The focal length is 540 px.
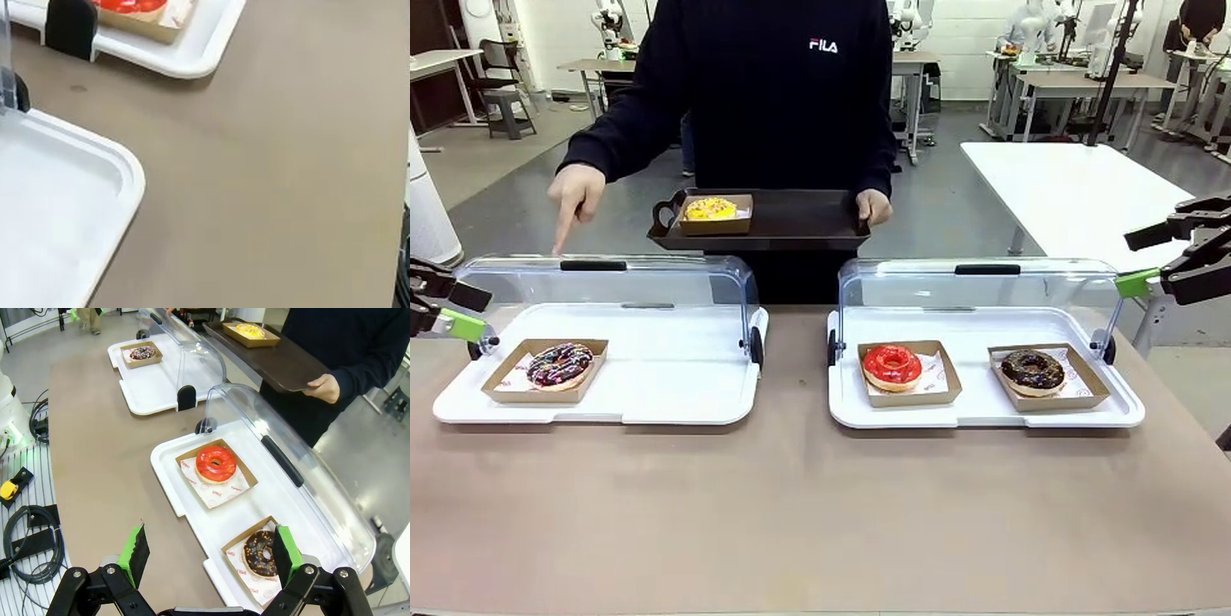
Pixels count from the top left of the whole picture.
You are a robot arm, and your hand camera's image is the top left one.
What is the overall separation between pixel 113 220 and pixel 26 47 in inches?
9.79

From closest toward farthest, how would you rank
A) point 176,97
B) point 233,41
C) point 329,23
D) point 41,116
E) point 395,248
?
point 41,116
point 395,248
point 176,97
point 233,41
point 329,23

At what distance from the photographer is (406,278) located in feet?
2.12

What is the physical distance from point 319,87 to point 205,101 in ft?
0.50

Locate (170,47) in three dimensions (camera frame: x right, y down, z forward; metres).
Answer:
(-0.036, -0.117, 0.587)

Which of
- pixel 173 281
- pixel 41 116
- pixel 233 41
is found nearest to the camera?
pixel 173 281

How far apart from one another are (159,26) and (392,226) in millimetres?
318

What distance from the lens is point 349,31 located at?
0.73m

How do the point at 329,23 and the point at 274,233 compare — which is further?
the point at 329,23

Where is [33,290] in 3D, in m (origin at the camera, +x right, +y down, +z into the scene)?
(-0.128, 0.102, 0.385)

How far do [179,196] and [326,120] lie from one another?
21.0cm

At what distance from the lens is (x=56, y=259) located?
407 mm

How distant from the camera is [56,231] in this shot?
0.42m

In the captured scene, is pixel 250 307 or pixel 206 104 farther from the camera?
pixel 206 104

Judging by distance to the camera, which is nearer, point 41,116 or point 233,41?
point 41,116

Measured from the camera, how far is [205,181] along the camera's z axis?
501 mm

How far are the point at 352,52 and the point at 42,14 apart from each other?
0.39 metres

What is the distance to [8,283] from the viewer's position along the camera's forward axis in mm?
384

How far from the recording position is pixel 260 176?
0.52m

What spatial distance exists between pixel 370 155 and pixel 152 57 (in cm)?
25.6

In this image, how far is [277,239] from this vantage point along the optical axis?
0.48 m

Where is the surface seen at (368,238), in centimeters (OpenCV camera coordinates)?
(16.0, 7.7, 51.0)

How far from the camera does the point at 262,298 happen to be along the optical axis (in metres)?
0.44
